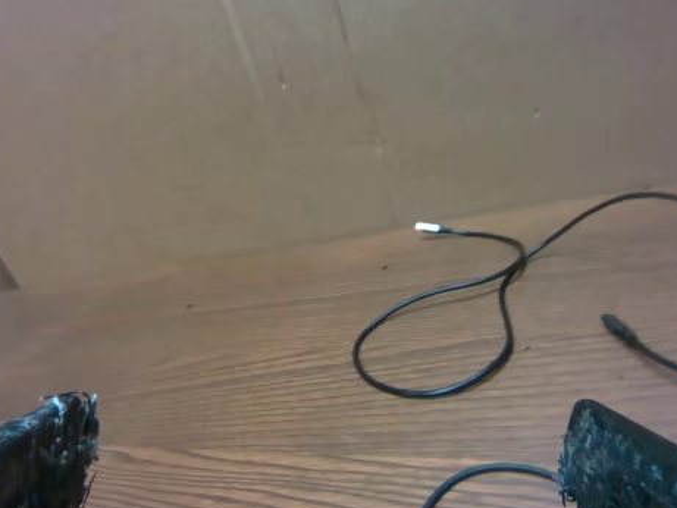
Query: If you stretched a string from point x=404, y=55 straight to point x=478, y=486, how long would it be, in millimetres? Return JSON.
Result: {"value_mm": 452}
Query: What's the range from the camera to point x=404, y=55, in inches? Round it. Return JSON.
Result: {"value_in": 21}
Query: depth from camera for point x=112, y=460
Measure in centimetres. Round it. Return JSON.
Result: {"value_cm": 40}
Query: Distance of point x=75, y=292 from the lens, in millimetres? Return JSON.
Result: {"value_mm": 833}
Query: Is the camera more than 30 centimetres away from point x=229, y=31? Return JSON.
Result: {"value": true}
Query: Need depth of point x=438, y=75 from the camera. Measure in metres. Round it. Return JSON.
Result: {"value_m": 0.54}
